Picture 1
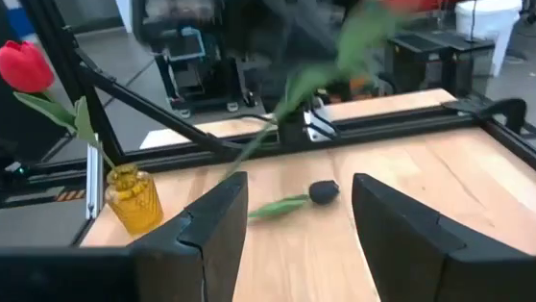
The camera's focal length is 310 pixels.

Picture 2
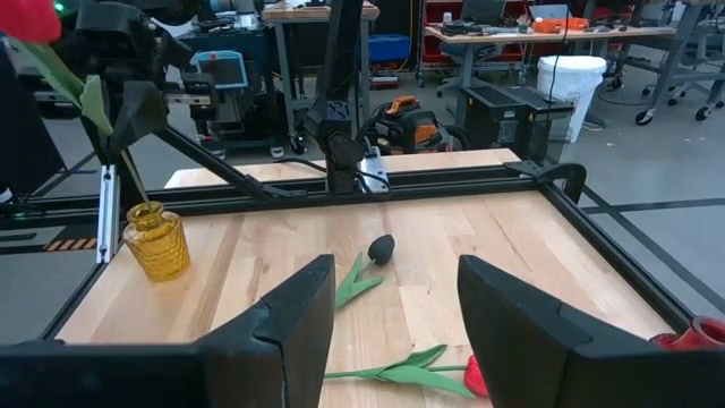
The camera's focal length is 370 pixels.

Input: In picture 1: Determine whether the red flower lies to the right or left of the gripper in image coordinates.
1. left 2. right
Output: 1. left
